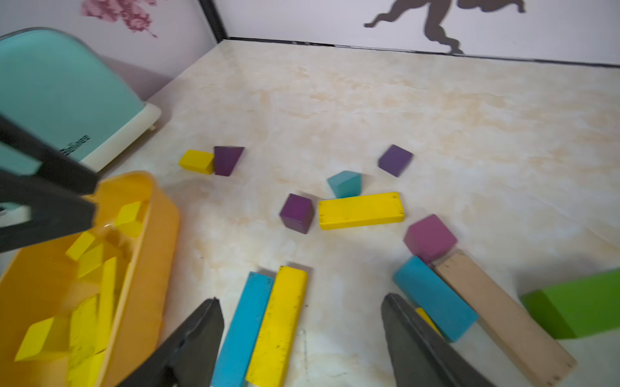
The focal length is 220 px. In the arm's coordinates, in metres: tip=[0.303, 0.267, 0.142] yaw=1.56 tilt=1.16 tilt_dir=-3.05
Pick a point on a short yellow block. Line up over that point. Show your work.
Short yellow block: at (377, 208)
Going straight down, the gripper lands at: (333, 343)
Offset right in the image ≈ 0.060 m
Offset up in the image ≈ 0.113 m
Image right, in the arm's axes = (cos(yaw), sin(yaw)) = (cos(1.56), sin(1.56)) = (0.011, 1.000)
Image up, in the arm's axes = (-sin(yaw), cos(yaw)) = (-1.000, 0.011)
Move = offset right × image right + offset up × image up = 0.060 × (0.011, 1.000) + 0.113 × (-1.000, 0.011) = (-0.112, 0.061) m
Target = tip + move = (0.303, 0.267) + (-0.112, 0.061) = (0.191, 0.328) m
Length of the move = √((-0.112)² + 0.061²) = 0.128 m
Lined up already (within 0.02 m)? 0.128 ≥ 0.02, so no
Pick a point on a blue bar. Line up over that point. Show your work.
Blue bar: at (233, 360)
Going straight down, the gripper lands at: (333, 343)
Offset right in the image ≈ -0.086 m
Offset up in the image ≈ -0.012 m
Image right, in the arm's axes = (cos(yaw), sin(yaw)) = (cos(1.56), sin(1.56)) = (0.011, 1.000)
Image up, in the arm's axes = (-sin(yaw), cos(yaw)) = (-1.000, 0.011)
Move = offset right × image right + offset up × image up = -0.086 × (0.011, 1.000) + (-0.012) × (-1.000, 0.011) = (0.011, -0.086) m
Target = tip + move = (0.303, 0.267) + (0.011, -0.086) = (0.314, 0.181) m
Length of the move = √(0.011² + (-0.086)²) = 0.087 m
Lined up already (within 0.02 m)? 0.087 ≥ 0.02, so no
